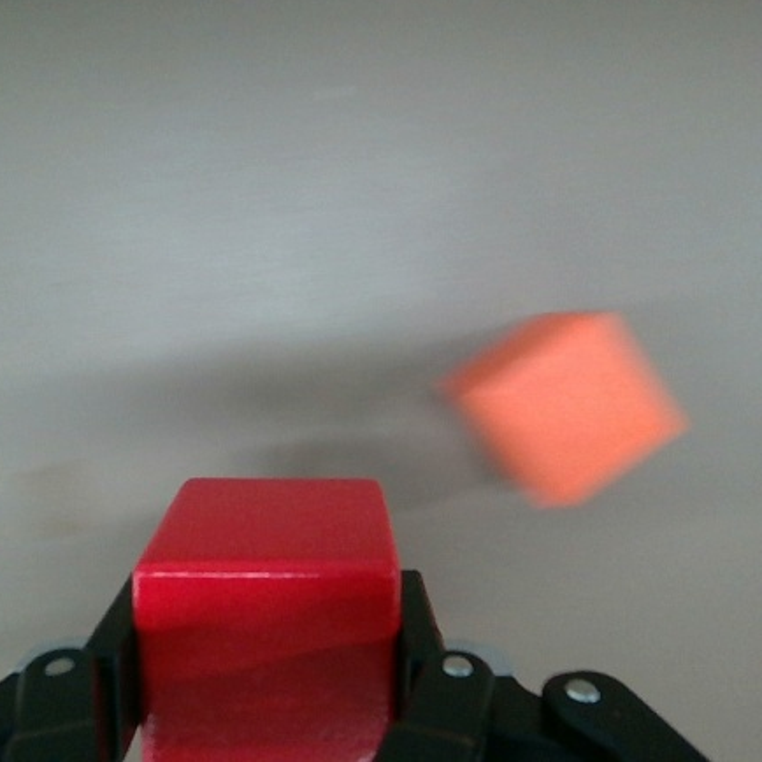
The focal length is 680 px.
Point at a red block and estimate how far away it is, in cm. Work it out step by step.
Position in the image: (264, 578)
Edges: (136, 620), (399, 620)
Span in the image = 399 - 136 = 263 px
True span: about 4.8 cm
Depth = focal length * true span / span in the image = 680 * 4.8 / 263 = 12.4 cm
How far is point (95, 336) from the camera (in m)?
0.267
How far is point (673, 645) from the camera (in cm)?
28.4
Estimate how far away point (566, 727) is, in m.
0.100
